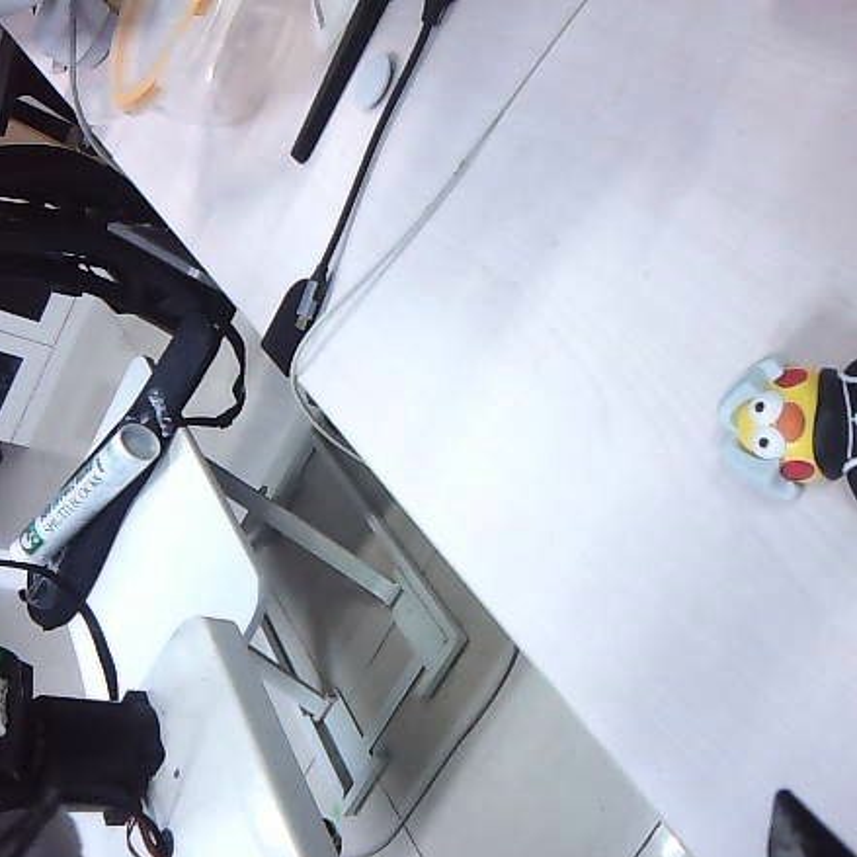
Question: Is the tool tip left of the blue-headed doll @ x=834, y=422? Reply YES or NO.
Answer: YES

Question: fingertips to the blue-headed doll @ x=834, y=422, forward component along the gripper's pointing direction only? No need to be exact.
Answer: about 6 in

